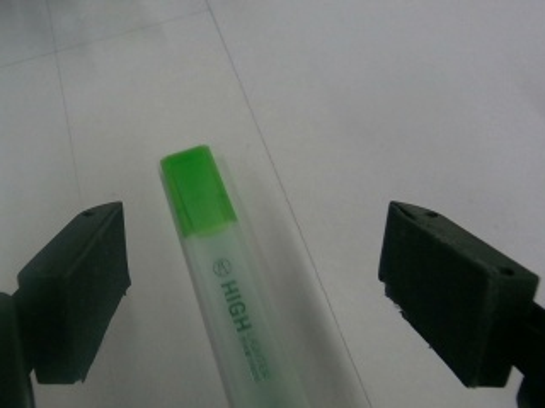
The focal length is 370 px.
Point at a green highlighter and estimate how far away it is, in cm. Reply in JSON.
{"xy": [263, 385], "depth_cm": 12.7}
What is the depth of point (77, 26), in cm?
21.4
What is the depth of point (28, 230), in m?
0.168
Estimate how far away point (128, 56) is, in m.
0.204
